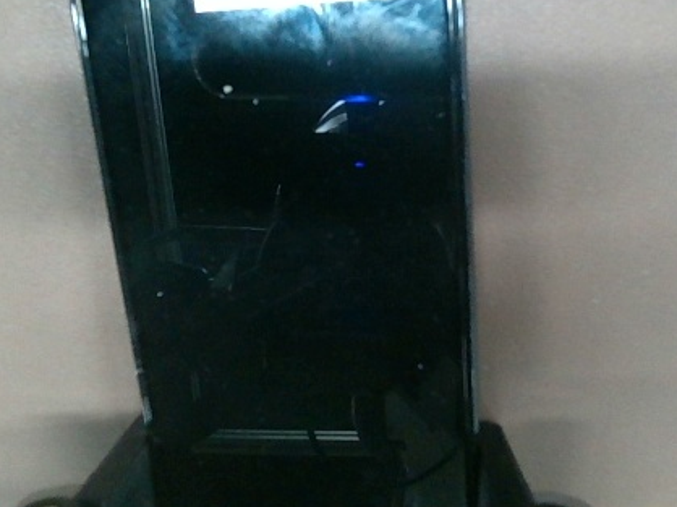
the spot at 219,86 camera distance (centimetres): 11
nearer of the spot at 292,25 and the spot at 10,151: spot at 292,25
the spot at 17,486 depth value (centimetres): 16
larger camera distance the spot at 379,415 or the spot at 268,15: spot at 379,415
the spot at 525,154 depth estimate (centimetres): 13
